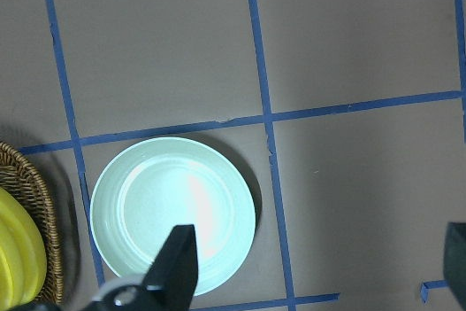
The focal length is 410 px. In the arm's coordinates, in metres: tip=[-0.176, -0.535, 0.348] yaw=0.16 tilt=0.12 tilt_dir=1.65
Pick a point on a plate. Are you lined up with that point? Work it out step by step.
Plate: at (165, 182)
Spot straight below the gripper: (303, 140)
Offset right in the picture ≈ -0.170 m
Offset up in the picture ≈ -0.049 m
Picture right, in the arm's axes = (cos(yaw), sin(yaw)) = (cos(0.16), sin(0.16)) = (0.987, 0.159)
Picture up, in the arm's axes = (-sin(yaw), cos(yaw)) = (-0.159, 0.987)
Move = offset right × picture right + offset up × picture up = -0.170 × (0.987, 0.159) + (-0.049) × (-0.159, 0.987) = (-0.160, -0.075) m
Target = tip + move = (-0.176, -0.535) + (-0.160, -0.075) = (-0.336, -0.610) m
Length of the move = √((-0.160)² + (-0.075)²) = 0.177 m
Lined up (within 0.02 m)? 0.177 ≥ 0.02, so no
